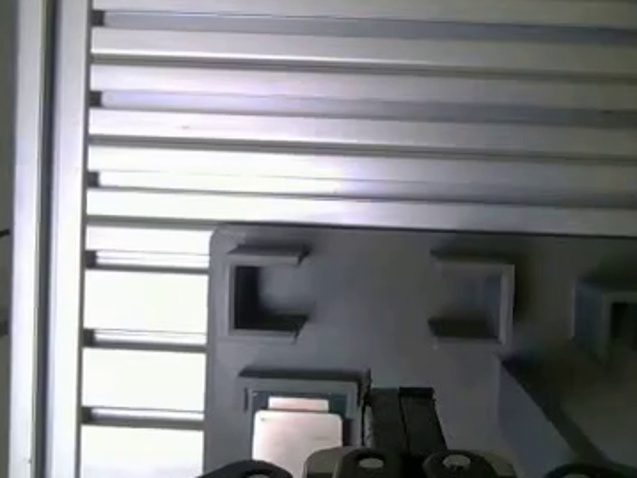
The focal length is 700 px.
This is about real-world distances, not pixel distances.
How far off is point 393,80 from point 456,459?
9.76 inches

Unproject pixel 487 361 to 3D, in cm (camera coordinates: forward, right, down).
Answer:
(34.3, 8.3, 6.0)

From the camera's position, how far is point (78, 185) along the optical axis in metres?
0.352

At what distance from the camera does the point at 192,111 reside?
347 millimetres

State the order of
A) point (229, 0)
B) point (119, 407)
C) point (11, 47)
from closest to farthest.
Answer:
point (229, 0) < point (119, 407) < point (11, 47)

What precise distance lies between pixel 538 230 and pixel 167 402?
204 mm

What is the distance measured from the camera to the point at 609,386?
342mm

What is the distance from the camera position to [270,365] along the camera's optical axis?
1.144 feet

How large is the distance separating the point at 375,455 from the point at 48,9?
30.6cm

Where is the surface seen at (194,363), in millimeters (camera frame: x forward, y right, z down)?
(358, -62, 62)

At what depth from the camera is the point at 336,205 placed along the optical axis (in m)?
0.347

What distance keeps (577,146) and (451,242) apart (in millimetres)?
78

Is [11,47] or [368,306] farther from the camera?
[11,47]

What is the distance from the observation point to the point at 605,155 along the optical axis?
0.337 metres

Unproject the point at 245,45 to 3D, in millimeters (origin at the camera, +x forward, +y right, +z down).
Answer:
(342, -36, -95)

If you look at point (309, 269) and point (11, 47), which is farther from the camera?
point (11, 47)

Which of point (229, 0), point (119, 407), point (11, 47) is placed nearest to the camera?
point (229, 0)

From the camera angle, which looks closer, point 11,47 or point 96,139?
point 96,139

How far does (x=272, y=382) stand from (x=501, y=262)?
12.2 centimetres

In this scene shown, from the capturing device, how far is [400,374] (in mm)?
346

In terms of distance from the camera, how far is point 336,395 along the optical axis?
0.338 meters

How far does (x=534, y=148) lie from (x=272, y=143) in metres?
0.129

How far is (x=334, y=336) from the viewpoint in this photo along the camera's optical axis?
1.136 feet
